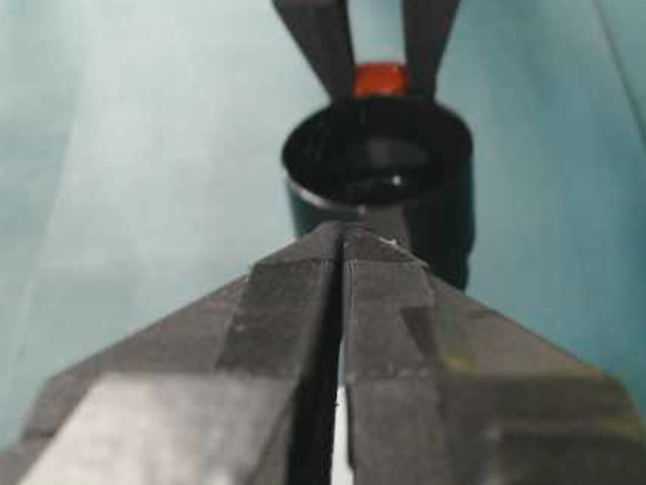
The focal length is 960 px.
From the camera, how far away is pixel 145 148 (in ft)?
1.92

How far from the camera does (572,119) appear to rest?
551mm

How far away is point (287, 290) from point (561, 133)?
0.48 meters

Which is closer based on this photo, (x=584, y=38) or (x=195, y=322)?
(x=195, y=322)

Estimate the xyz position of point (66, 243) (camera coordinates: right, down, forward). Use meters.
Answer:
(-0.141, 0.000, 0.534)

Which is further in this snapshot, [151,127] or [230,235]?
[151,127]

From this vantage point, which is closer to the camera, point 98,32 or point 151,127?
point 151,127

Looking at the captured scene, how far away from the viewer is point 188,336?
0.08 m

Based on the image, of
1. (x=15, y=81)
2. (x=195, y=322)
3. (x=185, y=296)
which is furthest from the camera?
(x=15, y=81)

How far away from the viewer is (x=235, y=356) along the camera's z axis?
7.8cm

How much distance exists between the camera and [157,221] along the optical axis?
1.760 ft

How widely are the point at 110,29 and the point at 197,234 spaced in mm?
238

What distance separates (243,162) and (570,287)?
208 millimetres

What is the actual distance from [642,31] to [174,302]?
34.8cm

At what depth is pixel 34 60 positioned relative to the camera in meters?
0.68

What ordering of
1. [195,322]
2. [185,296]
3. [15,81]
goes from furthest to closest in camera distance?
[15,81] > [185,296] > [195,322]

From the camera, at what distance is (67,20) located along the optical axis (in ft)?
2.33

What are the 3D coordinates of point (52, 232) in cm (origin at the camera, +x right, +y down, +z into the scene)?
(-15.1, -0.5, 54.2)

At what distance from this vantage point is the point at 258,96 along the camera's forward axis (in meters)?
0.61

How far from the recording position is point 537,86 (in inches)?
22.76

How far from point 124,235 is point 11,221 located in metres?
0.07

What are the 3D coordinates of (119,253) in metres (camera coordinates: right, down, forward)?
(-0.109, 0.006, 0.522)

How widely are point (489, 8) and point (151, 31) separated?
23.7cm
